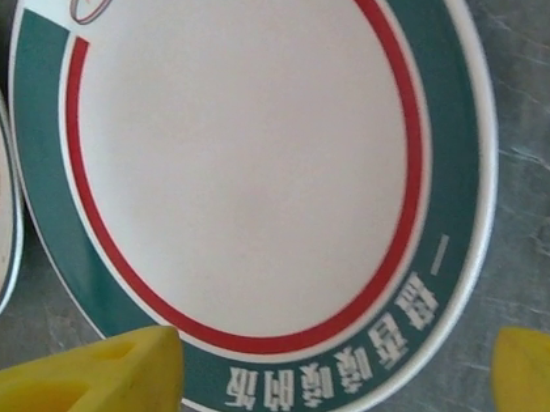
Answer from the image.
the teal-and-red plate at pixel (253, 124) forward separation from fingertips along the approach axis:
80mm
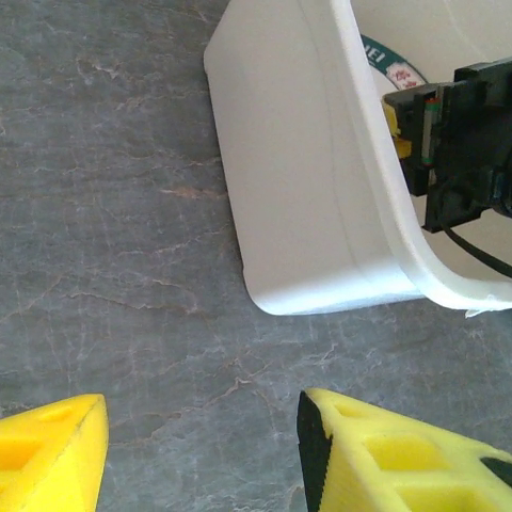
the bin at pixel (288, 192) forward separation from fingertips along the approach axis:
216mm
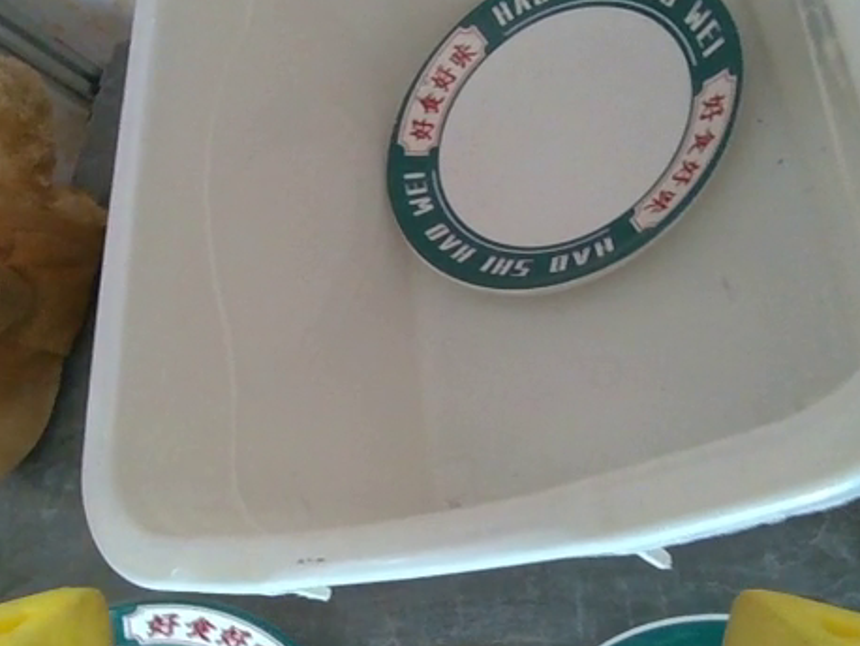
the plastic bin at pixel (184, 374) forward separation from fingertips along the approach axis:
152mm
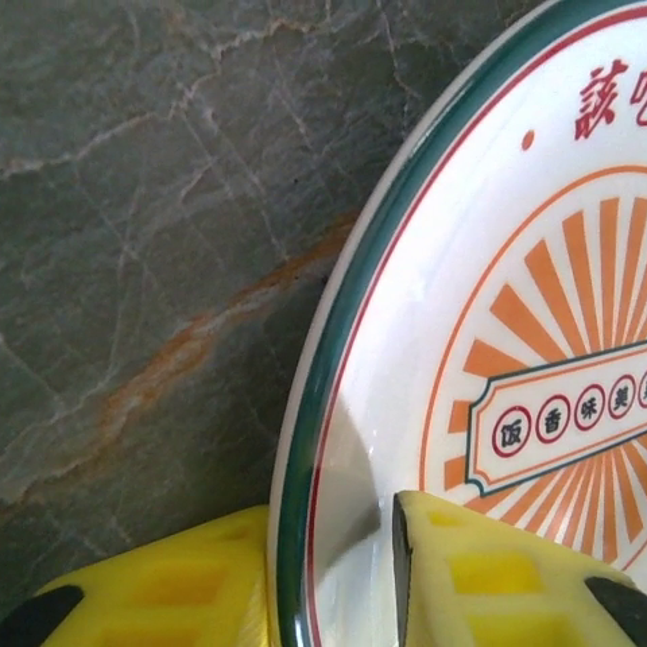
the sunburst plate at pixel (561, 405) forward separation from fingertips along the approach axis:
31mm
